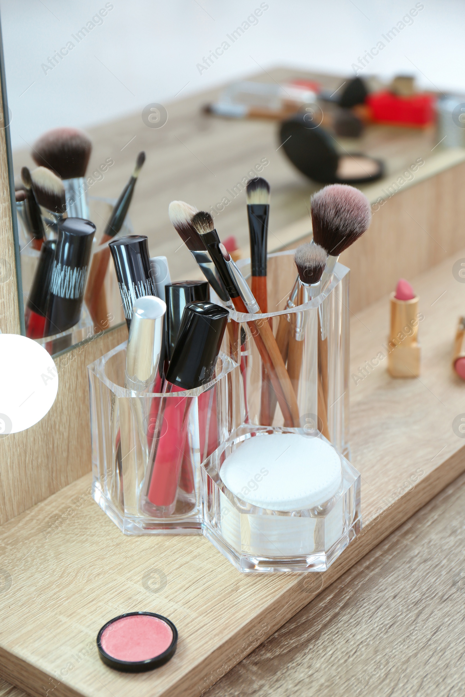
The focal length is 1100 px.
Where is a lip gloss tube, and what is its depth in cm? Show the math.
Pixel: (178, 409)
Opposite edges: (151, 514), (208, 302)
Size in the image = sqrt((208 - 151)**2 + (514 - 302)**2) = 220 px
Real size ~ 10.9 cm
Depth = focal length * real size / size in the image = 1100 * 10.9 / 220 = 54.5 cm
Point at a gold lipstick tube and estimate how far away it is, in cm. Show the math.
Pixel: (404, 339)
Opposite edges: (404, 300), (404, 377)
Size in the image = 377 - 300 = 77 px
Real size ~ 5.0 cm
Depth = focal length * real size / size in the image = 1100 * 5.0 / 77 = 71.4 cm
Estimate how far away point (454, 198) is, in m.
0.884
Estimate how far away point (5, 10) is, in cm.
54.9
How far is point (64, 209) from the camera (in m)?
0.594
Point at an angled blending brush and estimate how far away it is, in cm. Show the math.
Pixel: (249, 307)
Opposite edges: (201, 211), (298, 424)
Size in the image = sqrt((298 - 201)**2 + (424 - 211)**2) = 234 px
Real size ~ 12.0 cm
Depth = focal length * real size / size in the image = 1100 * 12.0 / 234 = 56.4 cm
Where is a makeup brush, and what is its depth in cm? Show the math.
Pixel: (335, 238)
Opposite edges: (318, 408), (341, 184)
Size in the image = sqrt((341 - 318)**2 + (408 - 184)**2) = 225 px
Real size ~ 11.5 cm
Depth = focal length * real size / size in the image = 1100 * 11.5 / 225 = 56.2 cm
